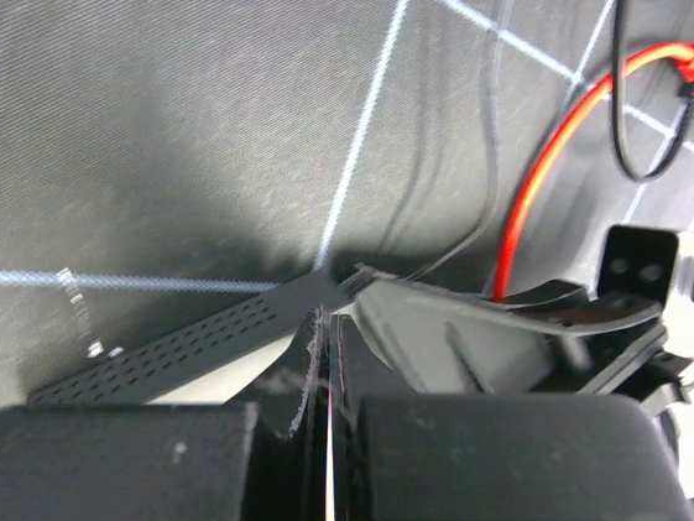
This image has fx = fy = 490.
From the lens, the surface at (251, 323) is about 154 mm away.
Of the surface at (668, 233) and the surface at (6, 55), the more distant from the viewpoint is the surface at (668, 233).
Measured point to point, the surface at (265, 173) and the surface at (574, 64) are 146 mm apart.
From the surface at (251, 323) to the surface at (6, 55) it is 93 mm.
Between the surface at (585, 469) and the surface at (642, 292), the greater distance from the camera belongs to the surface at (642, 292).
The distance between the lens and the surface at (574, 64) is 206 mm.
The surface at (265, 173) lies at roughly 148 mm from the camera.
